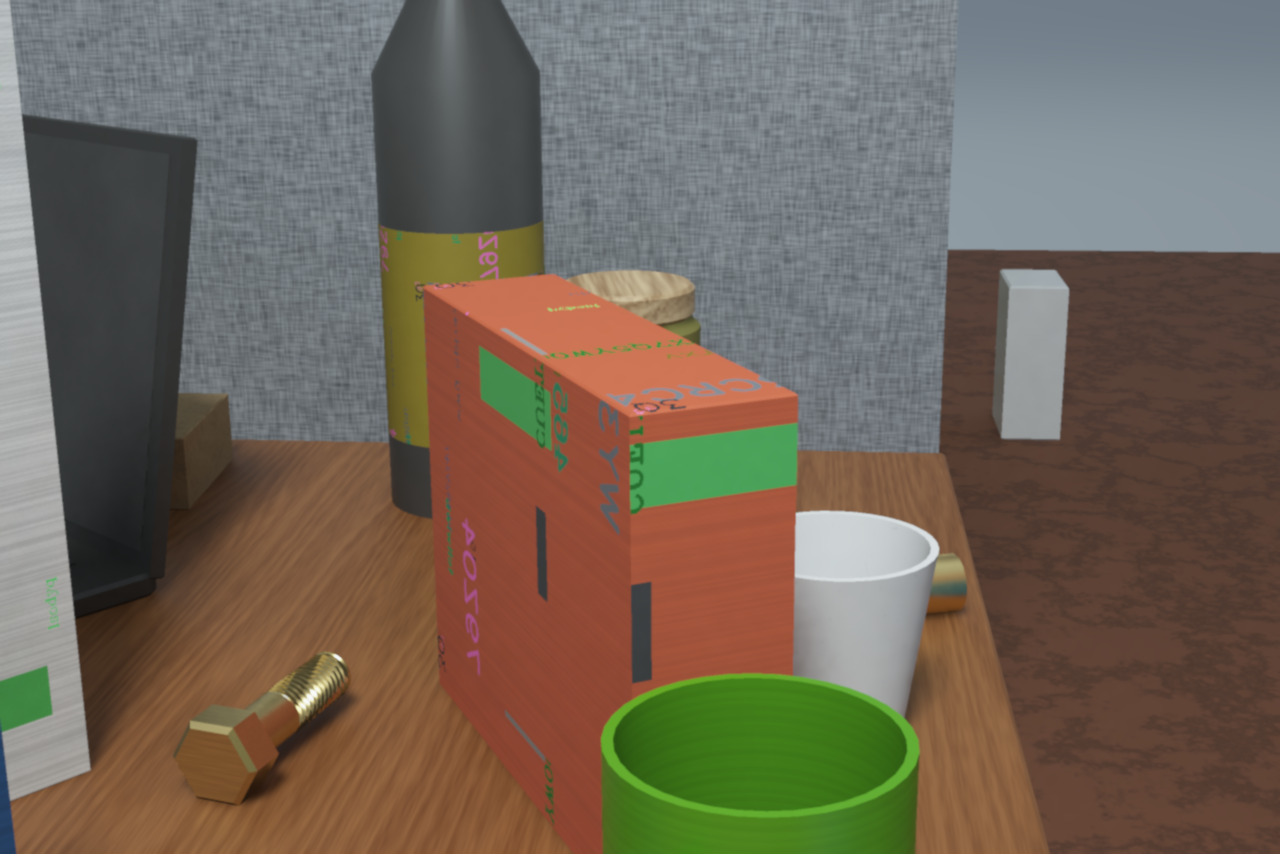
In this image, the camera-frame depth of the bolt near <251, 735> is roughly 631 mm.
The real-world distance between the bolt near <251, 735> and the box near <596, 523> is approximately 177 mm.
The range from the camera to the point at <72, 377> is 868 mm.
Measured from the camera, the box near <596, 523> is 540 mm away.
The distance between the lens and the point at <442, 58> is 870 mm.
